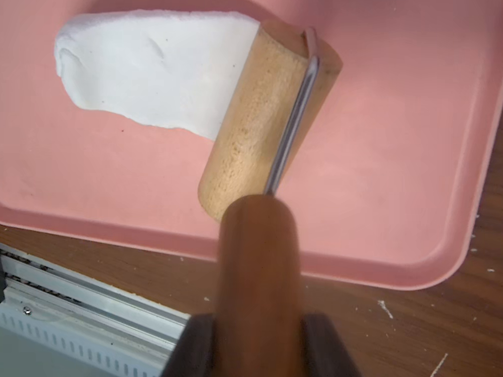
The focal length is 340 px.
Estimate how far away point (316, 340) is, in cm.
7.0
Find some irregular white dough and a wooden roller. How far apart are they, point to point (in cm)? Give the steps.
Irregular white dough: at (149, 65), depth ≈ 20.2 cm
Wooden roller: at (263, 99), depth ≈ 12.9 cm
Offset in the image plane ≈ 6.8 cm
Depth offset = 20.2 − 12.9 = 7.3 cm
Total distance = √(offset in the image plane² + depth offset²) = √(6.8² + 7.3²) = 10.0 cm
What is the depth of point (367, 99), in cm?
18.7
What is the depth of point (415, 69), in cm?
17.5
